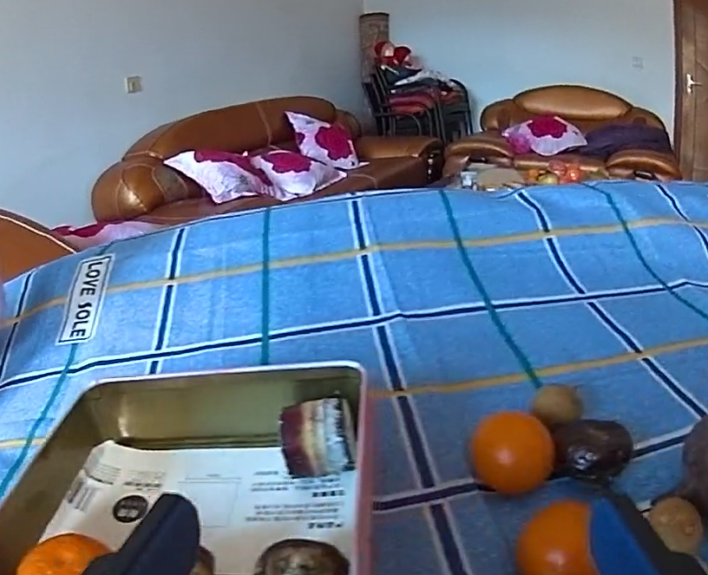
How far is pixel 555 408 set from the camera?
23.3cm

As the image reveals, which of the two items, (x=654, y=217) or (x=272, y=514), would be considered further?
(x=654, y=217)

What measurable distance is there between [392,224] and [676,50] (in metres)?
4.103

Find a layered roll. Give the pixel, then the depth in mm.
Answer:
[318,439], 214 mm

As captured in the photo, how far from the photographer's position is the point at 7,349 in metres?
0.375

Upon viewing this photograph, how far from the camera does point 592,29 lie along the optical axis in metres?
3.460

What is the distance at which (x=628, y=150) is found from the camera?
3.015 metres

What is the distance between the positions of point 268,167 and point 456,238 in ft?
7.368

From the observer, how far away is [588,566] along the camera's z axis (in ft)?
0.473

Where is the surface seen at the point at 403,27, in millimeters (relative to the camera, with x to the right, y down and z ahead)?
(378, -2237, 4138)

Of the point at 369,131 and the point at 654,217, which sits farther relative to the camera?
the point at 369,131

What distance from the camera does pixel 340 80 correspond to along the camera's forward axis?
13.258ft

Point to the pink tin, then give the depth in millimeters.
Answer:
(362,543), 144 millimeters

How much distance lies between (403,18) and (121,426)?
4547 millimetres

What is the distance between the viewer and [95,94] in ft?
7.523

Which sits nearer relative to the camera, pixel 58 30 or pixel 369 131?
pixel 58 30

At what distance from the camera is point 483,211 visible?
442 millimetres

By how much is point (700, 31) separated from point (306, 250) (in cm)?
423.9

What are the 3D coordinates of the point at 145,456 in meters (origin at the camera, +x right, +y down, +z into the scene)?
(-0.111, 0.086, 0.254)
